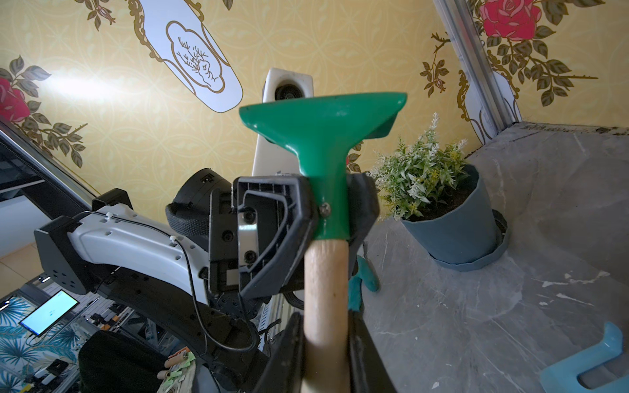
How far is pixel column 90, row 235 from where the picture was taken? 255 mm
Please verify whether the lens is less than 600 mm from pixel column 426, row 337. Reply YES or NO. YES
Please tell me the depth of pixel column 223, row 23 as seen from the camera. 497 mm
